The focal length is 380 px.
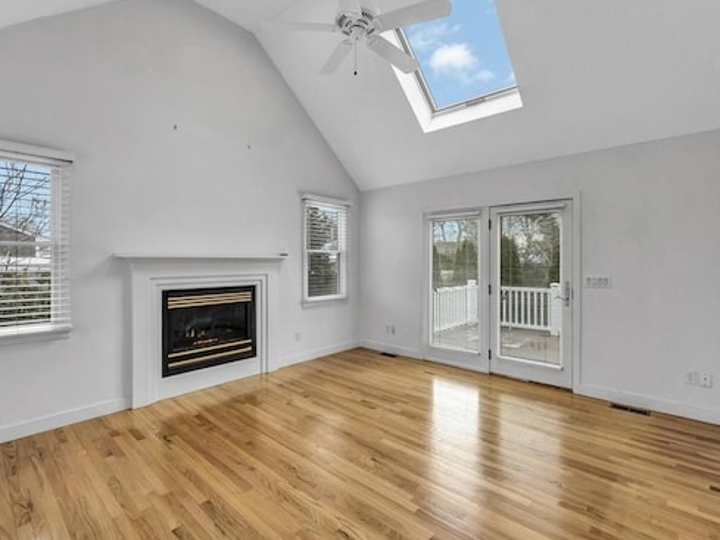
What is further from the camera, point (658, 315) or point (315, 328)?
point (315, 328)

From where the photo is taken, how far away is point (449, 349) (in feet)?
16.4

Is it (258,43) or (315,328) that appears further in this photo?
(315,328)

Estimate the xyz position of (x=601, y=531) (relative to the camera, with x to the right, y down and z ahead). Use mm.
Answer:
(1210, 1311, 1948)

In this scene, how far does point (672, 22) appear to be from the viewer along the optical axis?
8.94 ft

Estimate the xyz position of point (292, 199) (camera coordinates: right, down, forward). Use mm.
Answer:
(-888, -931, 4986)

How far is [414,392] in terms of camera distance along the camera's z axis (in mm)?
3983

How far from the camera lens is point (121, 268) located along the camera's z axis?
3.55 meters

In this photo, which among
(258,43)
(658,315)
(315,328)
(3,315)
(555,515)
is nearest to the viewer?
(555,515)

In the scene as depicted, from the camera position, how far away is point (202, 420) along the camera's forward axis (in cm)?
333

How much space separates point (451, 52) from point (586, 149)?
1.70 meters

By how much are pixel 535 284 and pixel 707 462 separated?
2.04 metres

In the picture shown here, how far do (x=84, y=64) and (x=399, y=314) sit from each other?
440 cm

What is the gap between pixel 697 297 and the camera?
3277mm

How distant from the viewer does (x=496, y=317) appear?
15.0ft

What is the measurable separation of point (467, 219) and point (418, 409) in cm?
247

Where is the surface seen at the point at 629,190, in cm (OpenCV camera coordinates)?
(254, -75, 358)

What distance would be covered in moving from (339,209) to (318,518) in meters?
4.24

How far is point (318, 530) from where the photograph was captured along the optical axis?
1967 mm

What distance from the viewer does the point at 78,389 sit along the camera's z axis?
10.8 ft

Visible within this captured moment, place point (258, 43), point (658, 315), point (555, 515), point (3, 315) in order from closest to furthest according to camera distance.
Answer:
point (555, 515)
point (3, 315)
point (658, 315)
point (258, 43)

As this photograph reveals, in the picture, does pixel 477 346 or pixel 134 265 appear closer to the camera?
pixel 134 265

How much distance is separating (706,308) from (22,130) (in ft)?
18.9
